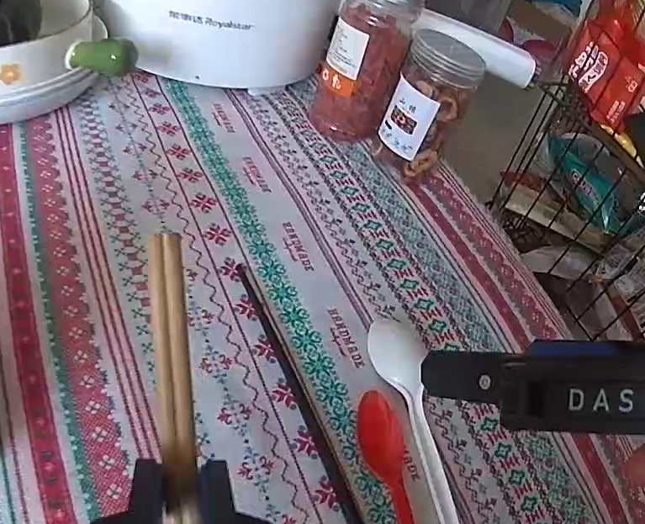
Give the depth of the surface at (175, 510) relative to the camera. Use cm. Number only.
11.3
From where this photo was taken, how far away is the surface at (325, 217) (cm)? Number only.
36.1
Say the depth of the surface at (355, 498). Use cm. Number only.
23.1
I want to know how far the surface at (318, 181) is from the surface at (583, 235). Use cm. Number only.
30.8
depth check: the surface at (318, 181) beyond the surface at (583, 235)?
no
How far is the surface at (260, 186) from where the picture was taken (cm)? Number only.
36.1
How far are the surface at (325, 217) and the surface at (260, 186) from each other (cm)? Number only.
5.0
